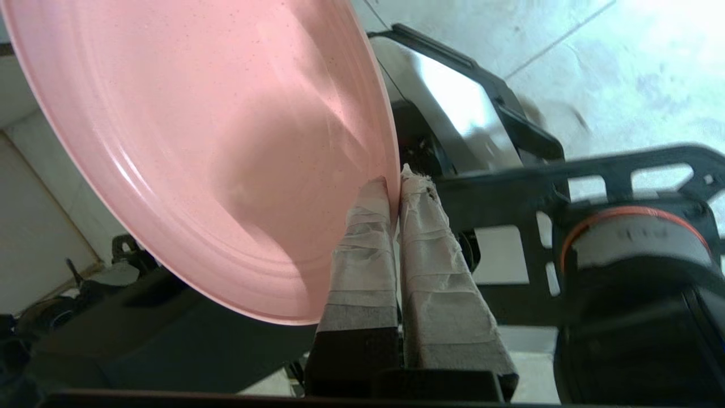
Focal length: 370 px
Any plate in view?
Yes
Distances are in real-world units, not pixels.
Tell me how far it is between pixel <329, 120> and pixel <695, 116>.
Around 66.7 cm
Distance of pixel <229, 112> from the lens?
Around 19.5 cm
